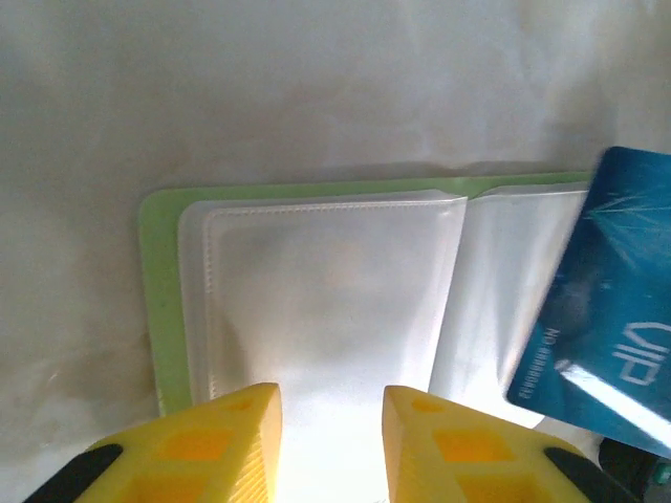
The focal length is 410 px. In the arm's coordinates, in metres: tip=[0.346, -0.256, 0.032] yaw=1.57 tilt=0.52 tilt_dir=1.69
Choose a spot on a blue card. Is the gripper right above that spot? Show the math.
Blue card: pixel (592, 371)
Going straight down, the gripper lands at: (305, 371)
Gap right in the picture ≈ 0.081 m
Gap up in the picture ≈ -0.012 m
Picture right, in the arm's axes = (cos(yaw), sin(yaw)) = (cos(1.57), sin(1.57)) = (0.001, 1.000)
Picture up, in the arm's axes = (-sin(yaw), cos(yaw)) = (-1.000, 0.001)
Move = gap right · picture right + gap up · picture up = 0.081 · (0.001, 1.000) + (-0.012) · (-1.000, 0.001) = (0.012, 0.081) m
Goal = tip + move = (0.346, -0.256) + (0.012, 0.081) = (0.358, -0.175) m
Length of the move = √(0.012² + 0.081²) = 0.082 m
Lined up (within 0.02 m)? 0.082 ≥ 0.02, so no
